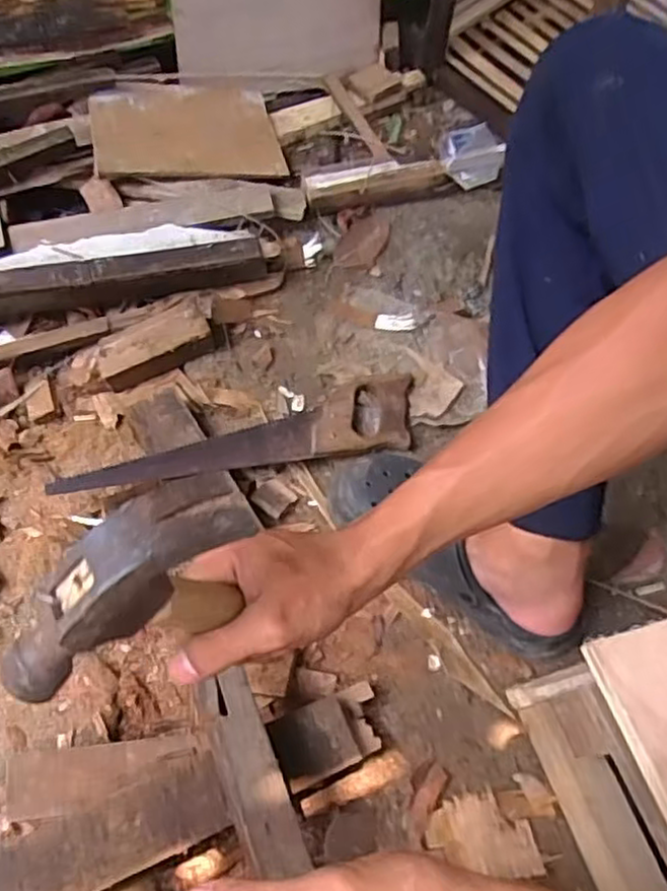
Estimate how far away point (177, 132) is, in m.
1.02
